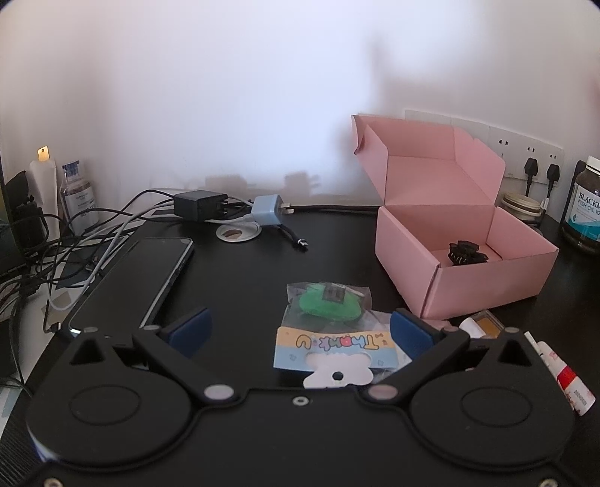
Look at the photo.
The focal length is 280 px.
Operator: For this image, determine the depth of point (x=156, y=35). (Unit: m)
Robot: ~0.303 metres
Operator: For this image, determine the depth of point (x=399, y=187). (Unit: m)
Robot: ~0.301 metres
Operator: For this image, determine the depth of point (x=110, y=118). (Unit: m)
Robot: ~0.362 metres
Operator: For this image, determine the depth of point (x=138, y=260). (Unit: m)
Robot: ~0.265 metres
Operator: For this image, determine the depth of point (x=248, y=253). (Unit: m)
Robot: ~0.306 metres
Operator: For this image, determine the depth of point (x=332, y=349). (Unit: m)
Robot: ~0.173 metres
